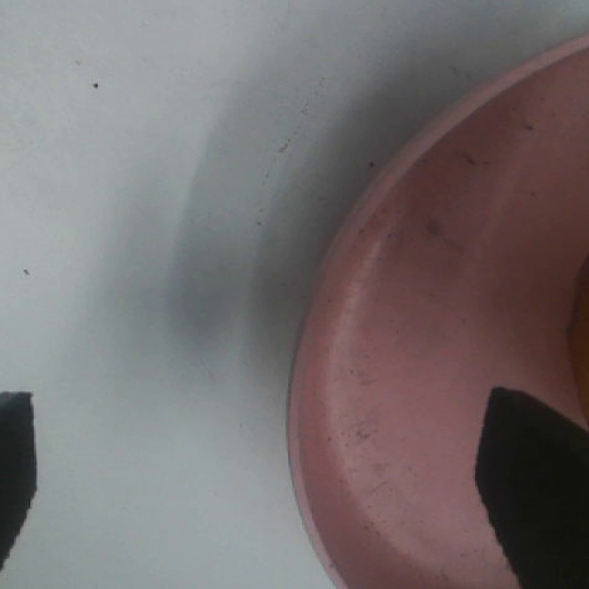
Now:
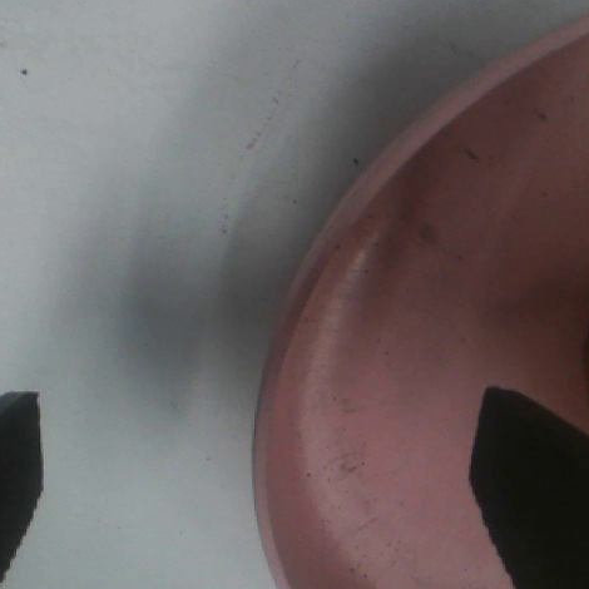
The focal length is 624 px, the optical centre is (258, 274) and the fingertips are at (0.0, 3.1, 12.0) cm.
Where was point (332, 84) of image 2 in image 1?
[353, 98]
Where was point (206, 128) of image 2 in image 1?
[245, 134]
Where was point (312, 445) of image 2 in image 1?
[332, 413]
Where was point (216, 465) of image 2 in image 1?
[247, 429]
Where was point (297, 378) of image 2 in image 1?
[321, 353]
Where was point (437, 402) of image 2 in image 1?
[441, 377]
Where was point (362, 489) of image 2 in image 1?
[375, 454]
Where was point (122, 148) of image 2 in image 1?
[173, 151]
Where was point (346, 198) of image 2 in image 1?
[363, 196]
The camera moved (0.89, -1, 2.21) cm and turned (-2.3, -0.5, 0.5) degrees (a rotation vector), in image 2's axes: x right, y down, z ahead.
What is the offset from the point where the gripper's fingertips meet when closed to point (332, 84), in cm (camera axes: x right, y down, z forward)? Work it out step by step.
Same point in image 1: (353, 98)
Lens distortion: small
With the camera's turn undone = (353, 98) rotated by (2.3, 0.5, -0.5) degrees = (358, 70)
Parallax in x = 358 - 332 = 26 px
Pixels from centre = 358 - 258 = 100 px
Depth = (focal length * move right - pixels from centre * move ahead) / parallax = (624 * 0.89 - 100 * 2.21) / 26 = (555.36 - 221) / 26 = 334.36 / 26 = 12.9 cm
Right of the camera = (x - centre x) * depth / focal length = (332 - 258) * 12.9 / 624 = 1.5 cm
Down from the camera = (y - centre y) * depth / focal length = (84 - 274) * 12.9 / 624 = -3.9 cm
From the fingertips = (right, down, depth) - fingertips = (1.5, -3.9, 12.9) - (0.0, 3.1, 12.0) = (1.5, -7.0, 0.9) cm
Between the fingers? no
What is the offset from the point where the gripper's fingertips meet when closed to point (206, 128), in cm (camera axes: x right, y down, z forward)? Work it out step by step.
Same point in image 1: (245, 134)
Lens distortion: small
With the camera's turn undone = (245, 134) rotated by (2.3, 0.5, -0.5) degrees = (249, 108)
Parallax in x = 249 - 206 = 43 px
Pixels from centre = 249 - 258 = -9 px
Depth = (focal length * move right - pixels from centre * move ahead) / parallax = (624 * 0.89 - (-9) * 2.21) / 43 = (555.36 - (-19.89)) / 43 = 575.25 / 43 = 13.4 cm
Right of the camera = (x - centre x) * depth / focal length = (206 - 258) * 13.4 / 624 = -1.1 cm
Down from the camera = (y - centre y) * depth / focal length = (128 - 274) * 13.4 / 624 = -3.1 cm
From the fingertips = (right, down, depth) - fingertips = (-1.1, -3.1, 13.4) - (0.0, 3.1, 12.0) = (-1.1, -6.2, 1.4) cm
Between the fingers? no
